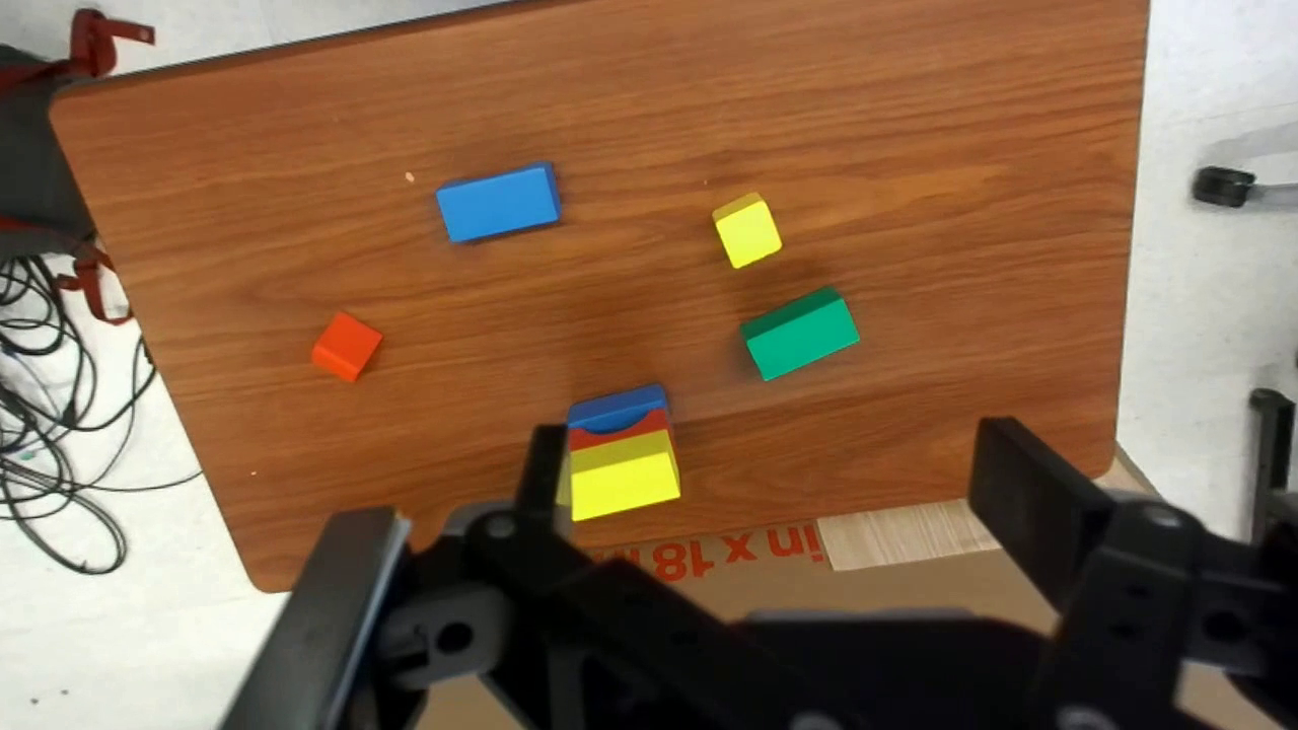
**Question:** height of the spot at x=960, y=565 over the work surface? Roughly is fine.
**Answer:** 5 cm

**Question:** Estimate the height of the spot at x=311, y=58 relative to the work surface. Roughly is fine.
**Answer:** 0 cm

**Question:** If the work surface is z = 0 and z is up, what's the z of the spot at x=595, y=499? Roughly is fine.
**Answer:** 9 cm

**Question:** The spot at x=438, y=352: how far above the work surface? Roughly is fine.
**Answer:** 0 cm

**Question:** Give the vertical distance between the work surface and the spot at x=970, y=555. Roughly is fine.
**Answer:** 5 cm

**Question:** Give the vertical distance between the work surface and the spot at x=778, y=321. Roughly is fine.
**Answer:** 2 cm

